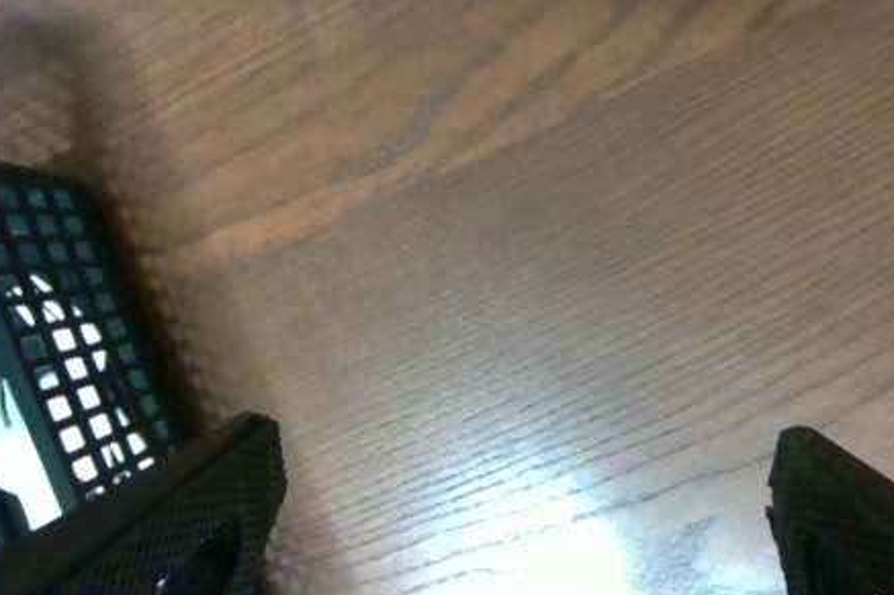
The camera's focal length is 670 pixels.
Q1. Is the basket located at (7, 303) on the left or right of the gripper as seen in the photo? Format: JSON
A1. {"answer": "left"}

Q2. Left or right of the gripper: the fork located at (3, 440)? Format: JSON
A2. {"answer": "left"}

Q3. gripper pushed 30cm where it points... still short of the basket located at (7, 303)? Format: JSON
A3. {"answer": false}

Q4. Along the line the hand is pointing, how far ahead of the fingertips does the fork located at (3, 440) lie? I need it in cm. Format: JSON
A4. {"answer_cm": 16.2}

